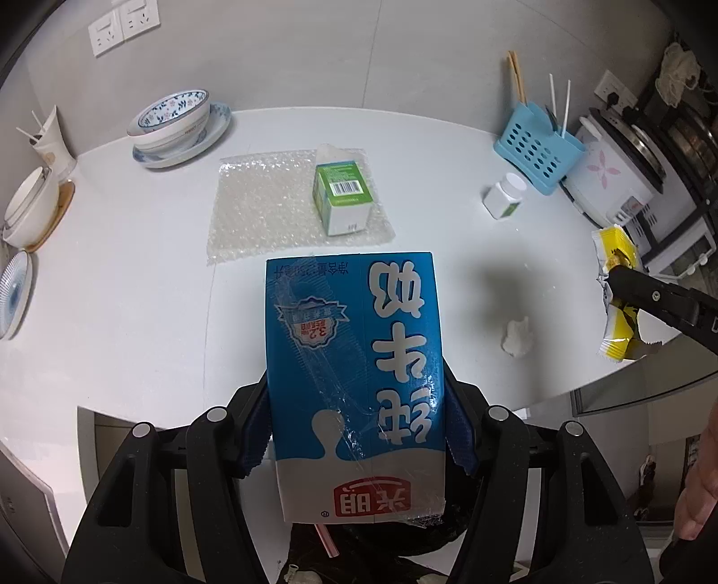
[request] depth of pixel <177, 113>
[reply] Around 34.6 cm.
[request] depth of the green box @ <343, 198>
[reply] Around 27.7 cm.
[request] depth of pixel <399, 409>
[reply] Around 9.0 cm.
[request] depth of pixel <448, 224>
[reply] Around 35.4 cm.
